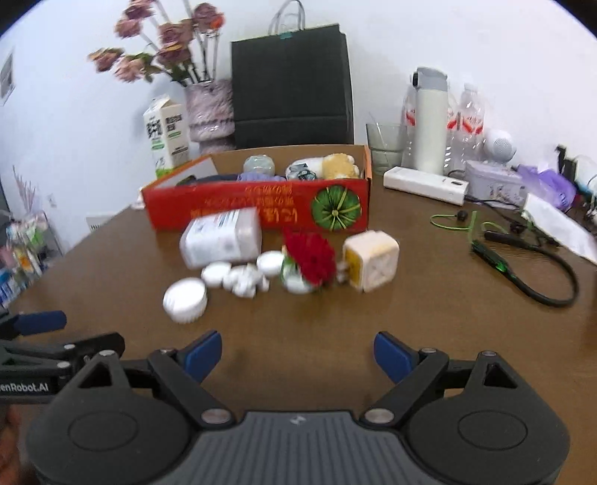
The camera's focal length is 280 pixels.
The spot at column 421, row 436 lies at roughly 47 mm from the camera.
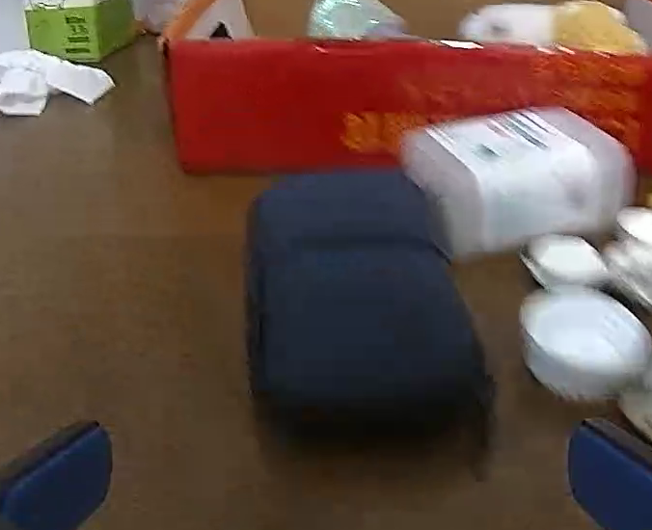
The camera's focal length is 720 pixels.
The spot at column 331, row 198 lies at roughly 281 mm from the camera.
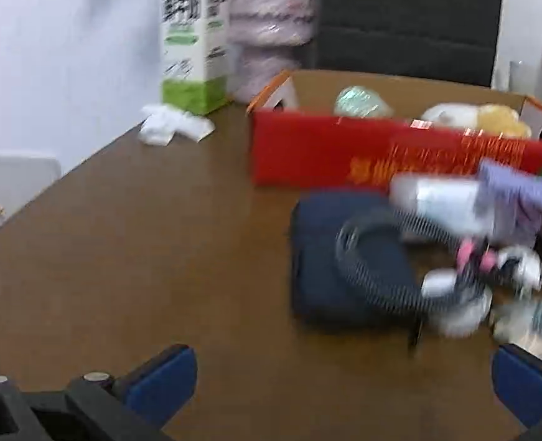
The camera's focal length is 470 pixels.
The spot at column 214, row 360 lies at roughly 232 mm from the camera.
